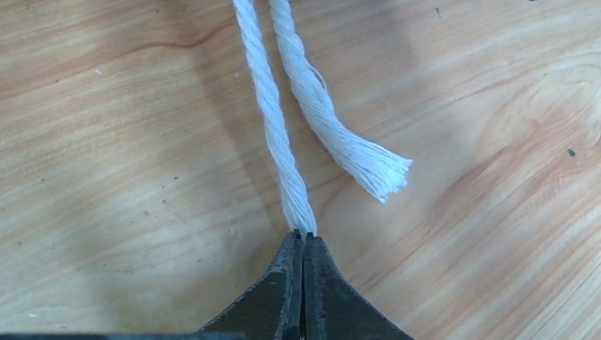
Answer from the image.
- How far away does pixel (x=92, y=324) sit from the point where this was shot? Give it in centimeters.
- The camera is 13.0 cm from pixel (x=92, y=324).
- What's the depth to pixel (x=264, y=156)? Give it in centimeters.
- 15.6 cm.
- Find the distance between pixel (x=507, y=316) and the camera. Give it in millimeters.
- Somewhere near 174 mm.
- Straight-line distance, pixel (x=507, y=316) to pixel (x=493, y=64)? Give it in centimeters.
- About 10.0 cm apart.
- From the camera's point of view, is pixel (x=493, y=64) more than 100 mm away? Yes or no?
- Yes.
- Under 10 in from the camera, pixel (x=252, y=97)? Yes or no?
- Yes.
